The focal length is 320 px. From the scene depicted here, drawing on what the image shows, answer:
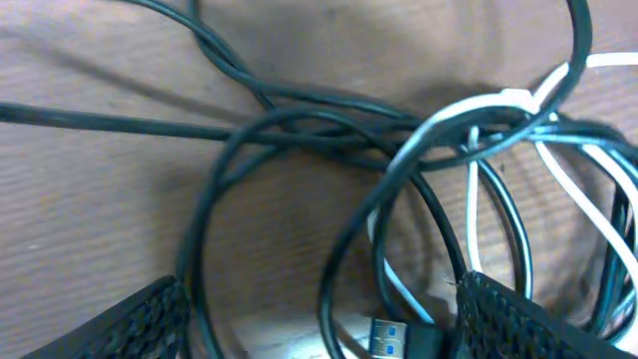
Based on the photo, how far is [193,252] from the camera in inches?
4.95

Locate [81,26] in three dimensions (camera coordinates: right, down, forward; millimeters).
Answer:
(-104, -66, 138)

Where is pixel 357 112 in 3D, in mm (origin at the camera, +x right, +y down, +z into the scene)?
(16, -30, 141)

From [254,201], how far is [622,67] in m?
0.187

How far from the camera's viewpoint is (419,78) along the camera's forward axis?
0.481 ft

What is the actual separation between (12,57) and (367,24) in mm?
152

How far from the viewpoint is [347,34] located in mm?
147

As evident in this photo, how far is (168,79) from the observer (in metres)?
0.138

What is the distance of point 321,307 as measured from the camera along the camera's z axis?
4.97 inches

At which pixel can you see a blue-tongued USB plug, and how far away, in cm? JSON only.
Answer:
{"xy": [394, 337], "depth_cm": 11.8}

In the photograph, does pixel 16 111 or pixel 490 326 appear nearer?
pixel 490 326

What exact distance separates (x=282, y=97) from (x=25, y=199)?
0.109 metres

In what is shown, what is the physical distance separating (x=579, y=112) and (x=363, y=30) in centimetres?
10.9

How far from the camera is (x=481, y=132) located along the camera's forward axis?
0.130 m

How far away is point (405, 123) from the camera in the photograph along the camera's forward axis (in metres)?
0.138

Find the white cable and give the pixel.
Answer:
[474,102]

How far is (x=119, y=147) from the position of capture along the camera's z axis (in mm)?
131

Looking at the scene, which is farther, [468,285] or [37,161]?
[37,161]
